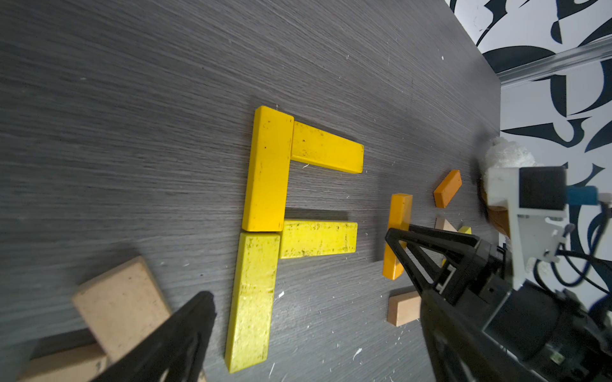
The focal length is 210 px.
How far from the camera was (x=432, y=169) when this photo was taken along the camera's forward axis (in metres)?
0.365

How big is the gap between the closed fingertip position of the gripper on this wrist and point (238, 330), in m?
0.089

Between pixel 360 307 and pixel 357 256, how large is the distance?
56mm

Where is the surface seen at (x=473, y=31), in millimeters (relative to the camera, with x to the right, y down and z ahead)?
(397, -349, 521)

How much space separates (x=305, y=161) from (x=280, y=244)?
7.0 cm

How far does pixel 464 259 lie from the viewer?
0.176m

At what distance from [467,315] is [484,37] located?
65.4cm

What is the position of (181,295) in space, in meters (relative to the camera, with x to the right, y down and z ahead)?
(-0.087, 0.070, 0.142)

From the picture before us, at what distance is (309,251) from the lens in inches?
7.44

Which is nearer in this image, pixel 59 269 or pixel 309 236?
pixel 59 269

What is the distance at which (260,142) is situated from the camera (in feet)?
0.531

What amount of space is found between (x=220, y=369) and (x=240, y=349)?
0.96 inches

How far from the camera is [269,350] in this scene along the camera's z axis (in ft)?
0.591

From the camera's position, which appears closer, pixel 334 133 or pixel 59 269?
pixel 59 269

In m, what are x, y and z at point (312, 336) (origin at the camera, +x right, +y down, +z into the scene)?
(0.002, 0.139, 0.207)

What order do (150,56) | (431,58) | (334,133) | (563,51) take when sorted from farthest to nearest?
(563,51)
(431,58)
(334,133)
(150,56)

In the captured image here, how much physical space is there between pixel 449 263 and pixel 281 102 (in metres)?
0.201

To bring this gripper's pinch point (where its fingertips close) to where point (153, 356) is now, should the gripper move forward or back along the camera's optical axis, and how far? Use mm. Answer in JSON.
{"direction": "back", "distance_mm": 32}

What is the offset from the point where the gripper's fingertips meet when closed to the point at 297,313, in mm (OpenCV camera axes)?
(-13, 62, 102)

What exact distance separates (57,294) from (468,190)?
59.9 cm

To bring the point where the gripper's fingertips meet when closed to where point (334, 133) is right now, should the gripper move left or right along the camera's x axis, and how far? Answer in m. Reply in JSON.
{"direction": "right", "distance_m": 0.025}

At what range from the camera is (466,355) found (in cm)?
6.7

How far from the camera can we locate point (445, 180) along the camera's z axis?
0.388 m

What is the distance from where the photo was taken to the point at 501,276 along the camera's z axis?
16.7 centimetres

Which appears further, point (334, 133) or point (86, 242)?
point (334, 133)

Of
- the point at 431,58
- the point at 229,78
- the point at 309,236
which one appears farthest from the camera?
the point at 431,58

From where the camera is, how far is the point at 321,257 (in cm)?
21.5
